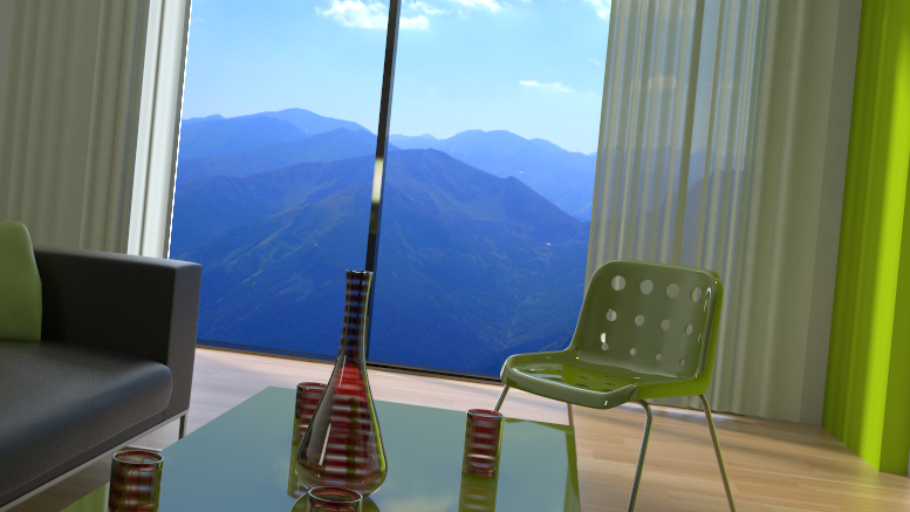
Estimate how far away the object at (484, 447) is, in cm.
210.3
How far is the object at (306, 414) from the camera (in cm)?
223.0
